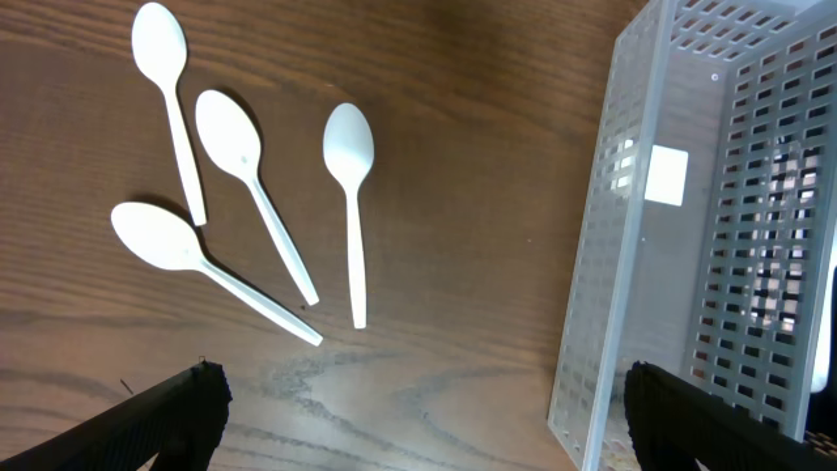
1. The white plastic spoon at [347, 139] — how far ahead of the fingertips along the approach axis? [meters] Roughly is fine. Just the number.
0.25
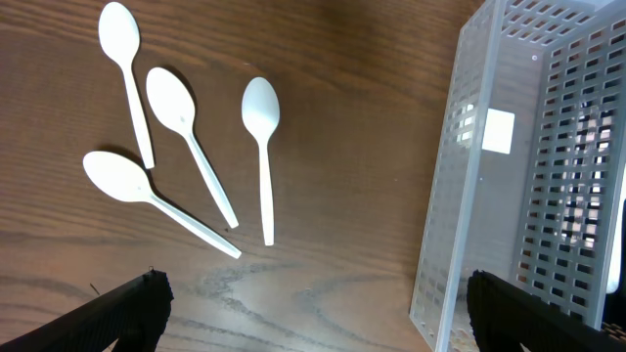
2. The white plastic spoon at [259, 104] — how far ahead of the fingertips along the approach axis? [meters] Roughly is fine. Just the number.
0.25
